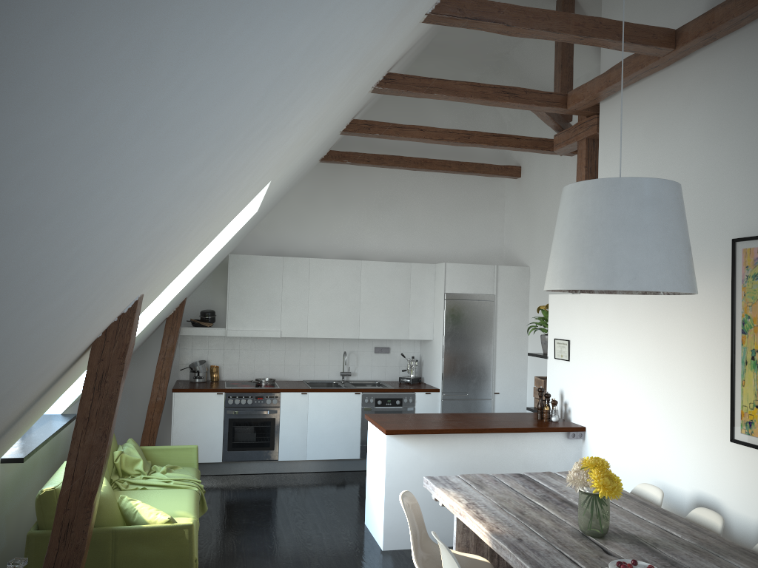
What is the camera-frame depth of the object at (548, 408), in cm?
556.9
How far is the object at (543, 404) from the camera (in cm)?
565.4
